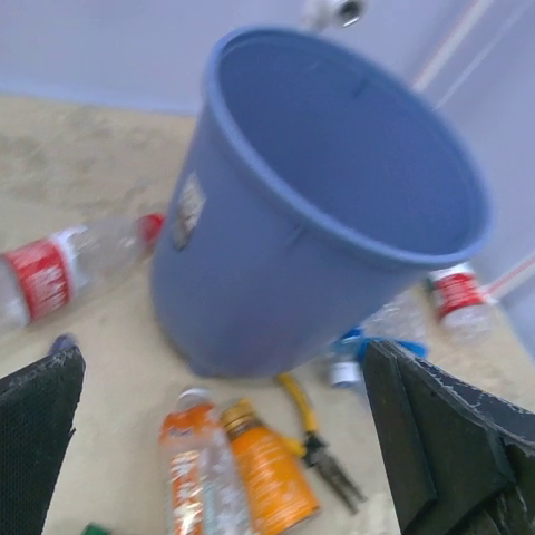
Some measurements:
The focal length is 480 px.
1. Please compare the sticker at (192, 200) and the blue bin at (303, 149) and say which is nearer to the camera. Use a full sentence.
In the comparison between the sticker at (192, 200) and the blue bin at (303, 149), the closer to the camera is the sticker.
